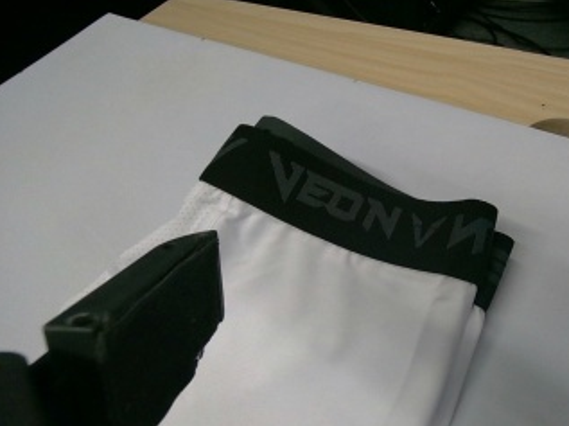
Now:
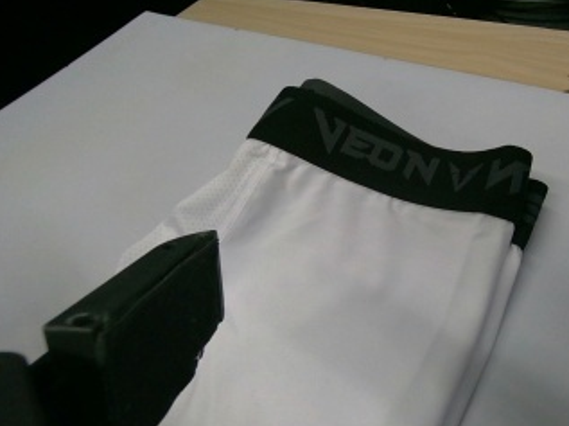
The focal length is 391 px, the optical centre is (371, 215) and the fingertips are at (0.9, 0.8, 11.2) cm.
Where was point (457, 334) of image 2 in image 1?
[416, 403]
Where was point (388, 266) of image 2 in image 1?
[345, 328]
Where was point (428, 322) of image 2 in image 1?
[386, 389]
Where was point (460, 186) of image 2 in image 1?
[422, 241]
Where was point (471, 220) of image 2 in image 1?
[431, 280]
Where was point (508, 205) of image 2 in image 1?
[471, 266]
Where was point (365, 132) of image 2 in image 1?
[324, 177]
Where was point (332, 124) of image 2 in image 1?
[289, 169]
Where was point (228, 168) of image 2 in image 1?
[177, 215]
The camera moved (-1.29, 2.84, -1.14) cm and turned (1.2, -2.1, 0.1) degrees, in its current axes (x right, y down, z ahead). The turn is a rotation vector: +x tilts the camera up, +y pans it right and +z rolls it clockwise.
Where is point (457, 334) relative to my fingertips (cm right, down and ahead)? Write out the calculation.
Same point in image 1: (416, 403)
Lens distortion: small
Without the rotation = (416, 403) rotated by (-1.2, 2.1, -0.1) degrees = (431, 414)
Parallax in y = 414 − 334 = 80 px
Pixels from centre = 414 − 215 = 199 px
Depth = (focal length × move down − pixels from centre × move ahead) ÷ parallax = (391 × 2.84 − 199 × (-1.14)) ÷ 80 = (1110.44 − (-226.86)) ÷ 80 = 1337.3 ÷ 80 = 16.7 cm
Right of the camera = (x − centre x) × depth ÷ focal length = (457 − 371) × 16.7 ÷ 391 = 3.7 cm
Down from the camera = (y − centre y) × depth ÷ focal length = (334 − 215) × 16.7 ÷ 391 = 5.1 cm
Offset = (right, down, depth) − fingertips = (3.7, 5.1, 16.7) − (0.9, 0.8, 11.2) = (2.8, 4.3, 5.5) cm
Would the fingertips close on that exact spot? no
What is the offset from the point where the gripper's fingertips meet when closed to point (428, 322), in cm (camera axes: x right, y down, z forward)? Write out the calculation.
Same point in image 1: (386, 389)
Lens distortion: small
Without the rotation = (386, 389) rotated by (-1.2, 2.1, -0.1) degrees = (401, 399)
Parallax in y = 399 − 322 = 77 px
Pixels from centre = 399 − 215 = 184 px
Depth = (focal length × move down − pixels from centre × move ahead) ÷ parallax = (391 × 2.84 − 184 × (-1.14)) ÷ 77 = (1110.44 − (-209.76)) ÷ 77 = 1320.2 ÷ 77 = 17.1 cm
Right of the camera = (x − centre x) × depth ÷ focal length = (428 − 371) × 17.1 ÷ 391 = 2.5 cm
Down from the camera = (y − centre y) × depth ÷ focal length = (322 − 215) × 17.1 ÷ 391 = 4.7 cm
Offset = (right, down, depth) − fingertips = (2.5, 4.7, 17.1) − (0.9, 0.8, 11.2) = (1.6, 3.9, 5.9) cm
Would the fingertips close on that exact spot? no
